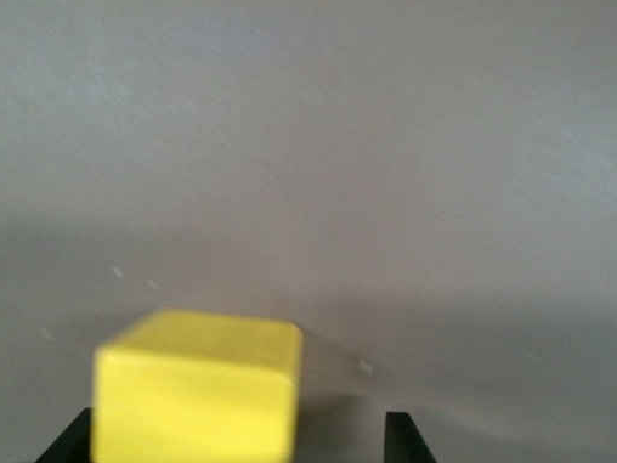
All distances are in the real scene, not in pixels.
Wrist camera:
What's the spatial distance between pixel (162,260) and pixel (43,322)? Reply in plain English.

Around 0.049 m.

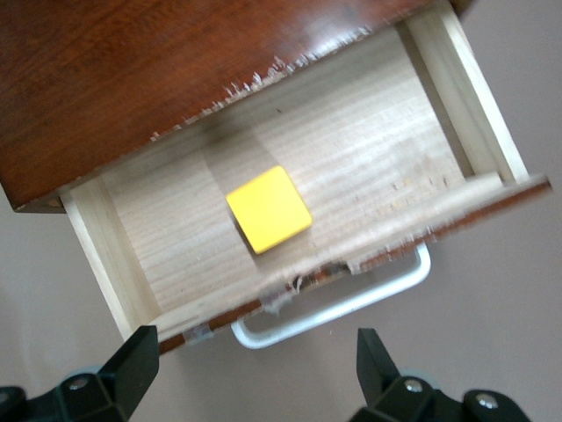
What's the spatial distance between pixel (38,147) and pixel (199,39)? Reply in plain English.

Around 0.132 m.

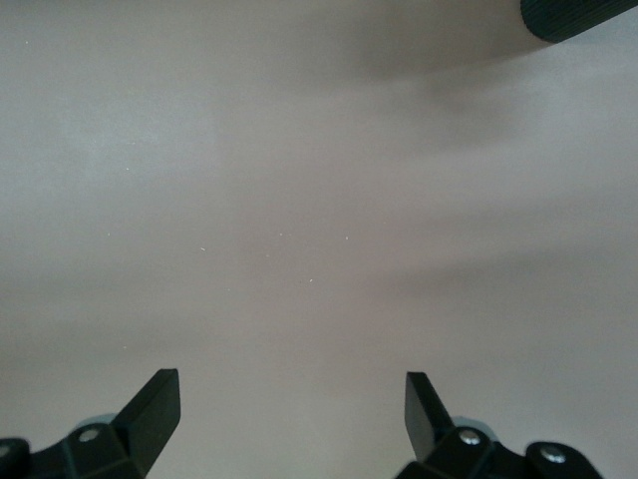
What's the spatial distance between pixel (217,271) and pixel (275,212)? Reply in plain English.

Around 0.119 m.

